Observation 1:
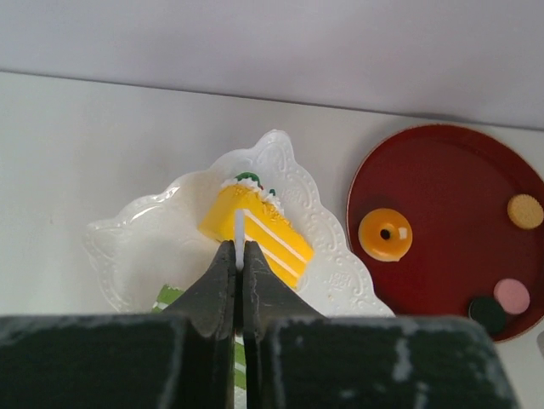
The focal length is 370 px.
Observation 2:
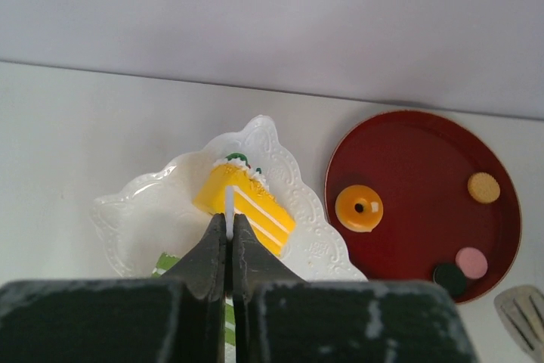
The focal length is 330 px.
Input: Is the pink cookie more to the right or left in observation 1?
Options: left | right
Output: right
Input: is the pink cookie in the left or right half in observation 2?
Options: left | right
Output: right
